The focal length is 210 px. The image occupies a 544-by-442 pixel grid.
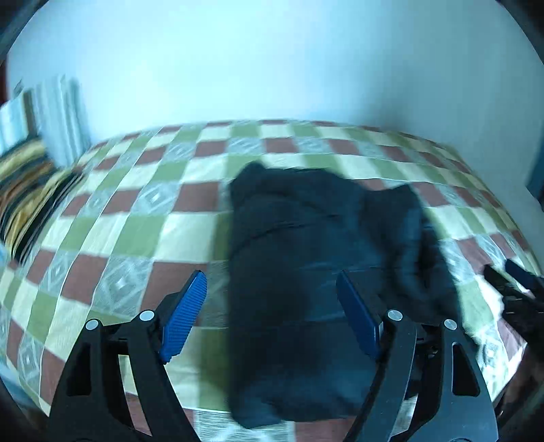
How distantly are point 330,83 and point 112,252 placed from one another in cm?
71.3

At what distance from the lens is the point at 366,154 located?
0.526 metres

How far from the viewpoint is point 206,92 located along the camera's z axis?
1.803 ft

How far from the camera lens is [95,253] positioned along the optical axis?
0.247 meters

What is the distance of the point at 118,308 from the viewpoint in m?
0.196

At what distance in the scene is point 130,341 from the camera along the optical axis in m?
0.052

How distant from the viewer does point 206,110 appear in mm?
594

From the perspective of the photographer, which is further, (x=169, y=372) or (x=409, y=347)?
(x=169, y=372)

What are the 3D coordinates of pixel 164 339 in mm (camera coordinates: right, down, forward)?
(-39, 43, 61)

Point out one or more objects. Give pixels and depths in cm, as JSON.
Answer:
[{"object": "checked bedspread", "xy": [135, 217], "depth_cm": 30.9}, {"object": "wall", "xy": [272, 68], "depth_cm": 50.8}]

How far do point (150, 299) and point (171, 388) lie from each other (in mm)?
214

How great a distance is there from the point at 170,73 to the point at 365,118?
675mm

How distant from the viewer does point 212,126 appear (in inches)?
23.03

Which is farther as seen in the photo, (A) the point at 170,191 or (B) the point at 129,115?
(B) the point at 129,115

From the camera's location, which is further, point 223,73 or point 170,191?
point 223,73

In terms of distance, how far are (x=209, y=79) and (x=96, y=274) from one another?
60.6cm

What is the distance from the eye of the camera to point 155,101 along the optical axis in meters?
0.542

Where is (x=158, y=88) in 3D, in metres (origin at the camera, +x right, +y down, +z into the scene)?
(-0.377, -0.442, 0.511)
